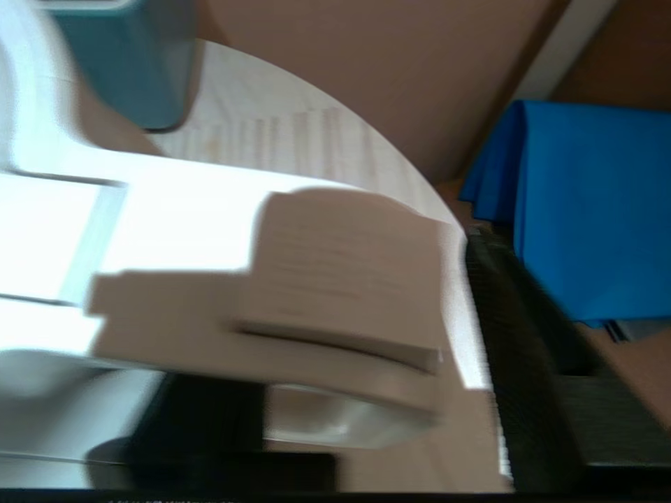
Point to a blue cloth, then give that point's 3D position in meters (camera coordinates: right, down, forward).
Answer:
(619, 209), at (0.315, -0.046, 0.493)

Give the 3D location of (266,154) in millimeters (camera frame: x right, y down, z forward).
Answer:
(-44, -62, 291)

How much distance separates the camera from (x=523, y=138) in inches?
19.30

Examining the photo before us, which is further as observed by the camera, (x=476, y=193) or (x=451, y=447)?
(x=476, y=193)

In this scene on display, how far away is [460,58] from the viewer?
49.3cm

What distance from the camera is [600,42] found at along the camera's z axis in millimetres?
468

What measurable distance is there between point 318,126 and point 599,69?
388 mm

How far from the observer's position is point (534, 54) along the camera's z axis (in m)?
0.503

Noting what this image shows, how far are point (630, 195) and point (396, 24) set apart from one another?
1.045ft

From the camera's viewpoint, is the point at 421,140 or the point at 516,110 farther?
the point at 421,140

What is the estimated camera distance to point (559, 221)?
18.77 inches

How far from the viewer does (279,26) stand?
1.353 feet

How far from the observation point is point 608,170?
489 mm

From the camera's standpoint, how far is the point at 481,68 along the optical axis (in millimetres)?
512

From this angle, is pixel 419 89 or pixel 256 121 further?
pixel 419 89

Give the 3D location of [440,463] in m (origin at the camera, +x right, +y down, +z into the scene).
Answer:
(0.046, 0.093, 0.195)

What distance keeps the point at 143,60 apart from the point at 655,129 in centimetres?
55.1

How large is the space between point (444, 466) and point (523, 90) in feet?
1.572
